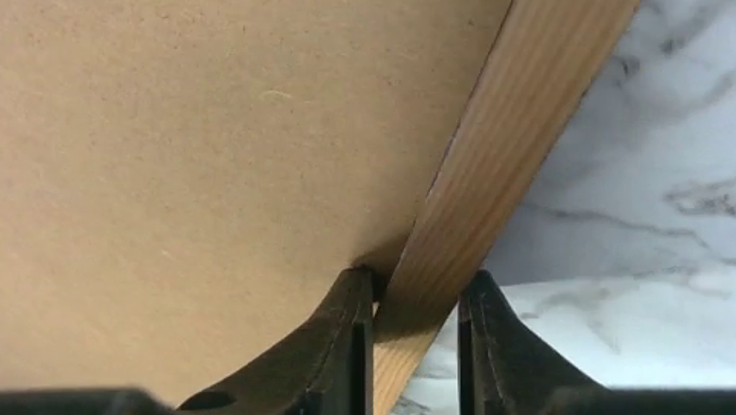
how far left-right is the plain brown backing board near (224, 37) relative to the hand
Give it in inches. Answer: left by 1.4
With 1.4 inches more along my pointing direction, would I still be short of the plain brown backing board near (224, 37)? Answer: nope
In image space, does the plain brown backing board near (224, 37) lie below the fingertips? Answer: nope
